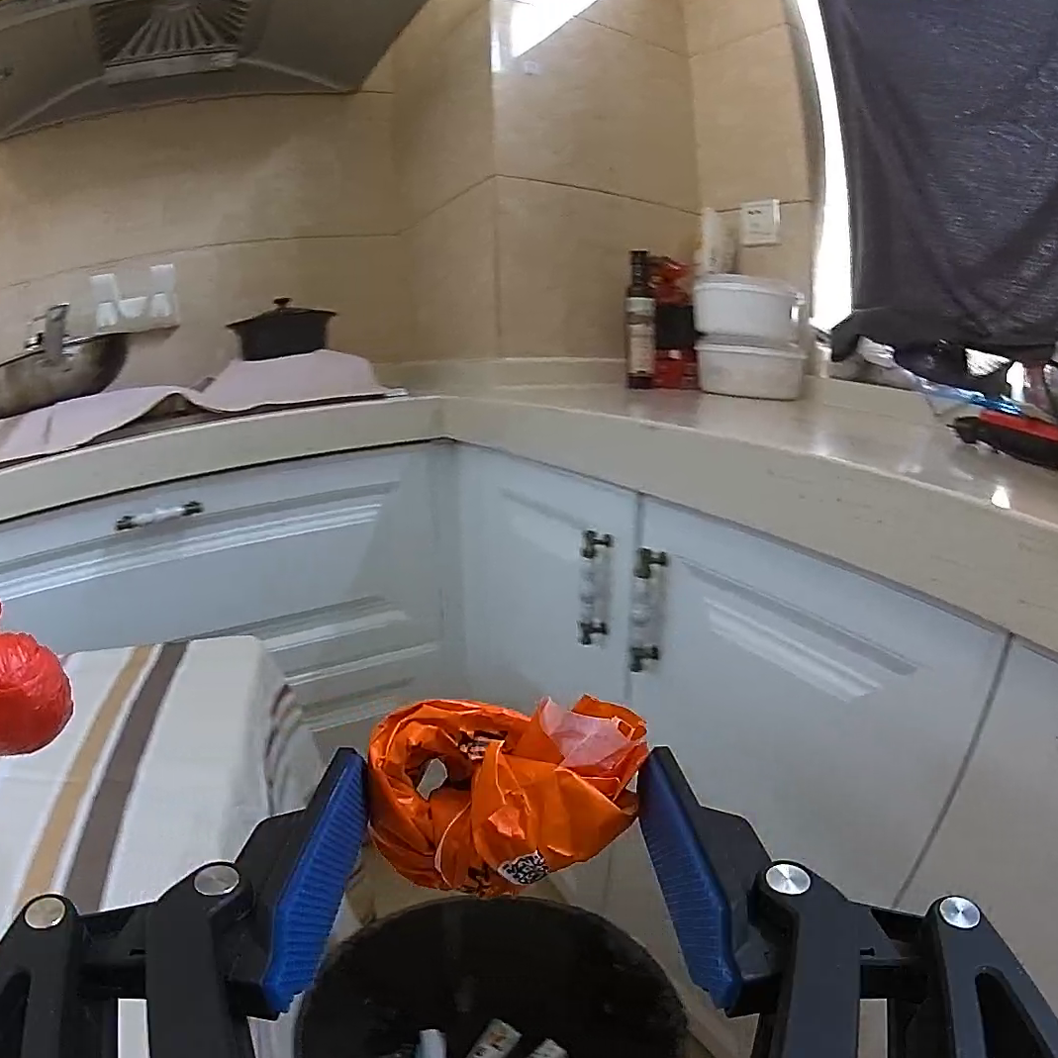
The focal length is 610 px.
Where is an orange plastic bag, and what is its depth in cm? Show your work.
Location: (533, 795)
Edges: (371, 800), (633, 793)
Size in the image = sqrt((633 - 371)**2 + (800 - 793)**2) = 262 px
Real size ~ 5.1 cm
Depth = focal length * real size / size in the image = 610 * 5.1 / 262 = 11.9 cm
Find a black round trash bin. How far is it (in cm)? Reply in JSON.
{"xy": [451, 965], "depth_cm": 45.2}
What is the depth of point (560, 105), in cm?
76.9
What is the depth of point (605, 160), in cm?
84.5
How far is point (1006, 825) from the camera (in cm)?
26.4
